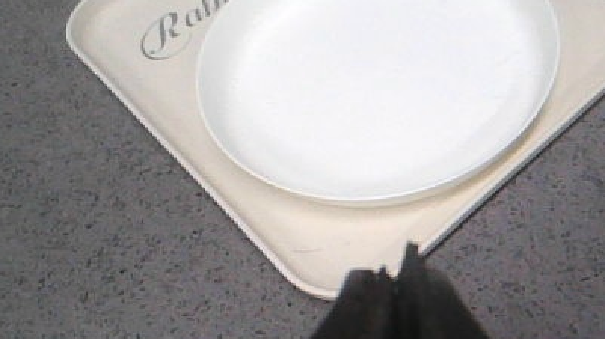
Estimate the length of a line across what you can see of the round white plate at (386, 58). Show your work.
Physical size ≈ 18.0 cm
Opposite edges: (200, 96), (557, 37)
Size in the image = √((557 - 200)² + (96 - 37)²) = 362 px
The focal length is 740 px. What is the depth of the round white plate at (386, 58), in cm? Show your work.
Depth = focal length · physical size / size in the image = 740 · 18.0 / 362 = 36.8 cm
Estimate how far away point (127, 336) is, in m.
0.321
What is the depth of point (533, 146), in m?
0.342
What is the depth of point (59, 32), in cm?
44.4
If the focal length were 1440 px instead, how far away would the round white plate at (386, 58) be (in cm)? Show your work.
Depth = focal length · physical size / size in the image = 1440 · 18.0 / 362 = 71.6 cm
